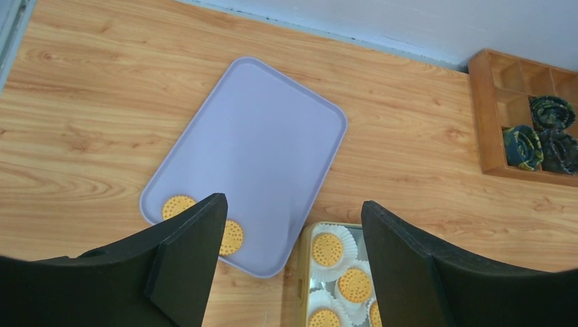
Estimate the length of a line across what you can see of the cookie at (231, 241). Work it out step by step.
True size ≈ 4.5 cm
Edge pixels: (229, 255), (236, 222)
Size in the image = √((236 − 229)² + (255 − 222)²) = 34 px
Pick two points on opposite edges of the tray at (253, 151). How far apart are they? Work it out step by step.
True size ≈ 22.3 cm
Edge pixels: (184, 131), (314, 199)
Size in the image = √((314 − 184)² + (199 − 131)²) = 147 px
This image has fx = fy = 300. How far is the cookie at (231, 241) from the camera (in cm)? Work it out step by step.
Depth = focal length × true size ÷ size in the image = 300 × 4.5 ÷ 34 = 39.7 cm
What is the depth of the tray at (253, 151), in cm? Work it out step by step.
Depth = focal length × true size ÷ size in the image = 300 × 22.3 ÷ 147 = 45.5 cm
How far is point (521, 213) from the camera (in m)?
0.575
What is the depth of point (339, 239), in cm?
44.2
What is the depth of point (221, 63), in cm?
49.0
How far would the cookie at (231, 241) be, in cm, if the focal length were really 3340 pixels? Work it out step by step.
Depth = focal length × true size ÷ size in the image = 3340 × 4.5 ÷ 34 = 442.1 cm
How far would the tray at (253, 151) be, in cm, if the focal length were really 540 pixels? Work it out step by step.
Depth = focal length × true size ÷ size in the image = 540 × 22.3 ÷ 147 = 81.9 cm
